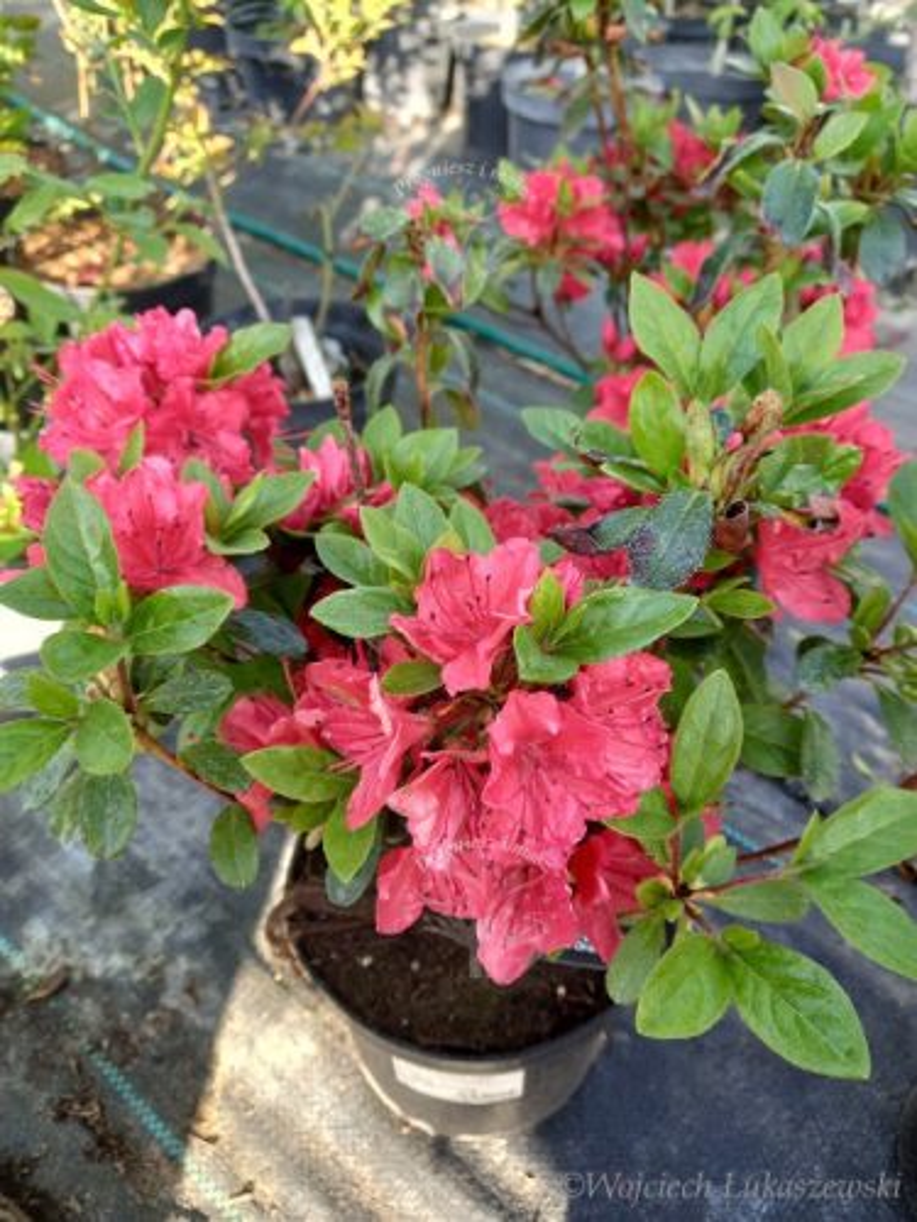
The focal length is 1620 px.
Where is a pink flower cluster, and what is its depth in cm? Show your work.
Pixel: (487, 763)
Edges: (390, 636), (619, 934)
Size in the image = √((619 - 390)² + (934 - 636)²) = 376 px
Physical size ≈ 13.0 cm
Distance = focal length × physical size / size in the image = 1620 × 13.0 / 376 = 56.0 cm
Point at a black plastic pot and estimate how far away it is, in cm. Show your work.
Pixel: (453, 1074)
Edges: (265, 947), (558, 1110)
Size in the image = √((558 - 265)² + (1110 - 947)²) = 335 px
Physical size ≈ 16.9 cm
Distance = focal length × physical size / size in the image = 1620 × 16.9 / 335 = 81.7 cm
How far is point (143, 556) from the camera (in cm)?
61.0
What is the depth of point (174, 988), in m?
0.933
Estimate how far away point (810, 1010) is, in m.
0.554
